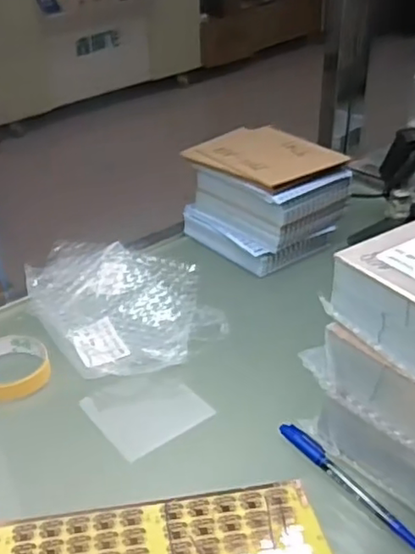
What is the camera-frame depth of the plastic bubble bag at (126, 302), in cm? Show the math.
Opposite edges: (33, 312), (221, 313)
Physical span across the view: about 20.7 cm
Span in the image = sqrt((221 - 33)^2 + (313 - 312)^2) = 188 px
Focal length: about 610 px
Distance = focal length * physical span / span in the image = 610 * 20.7 / 188 = 67.2 cm
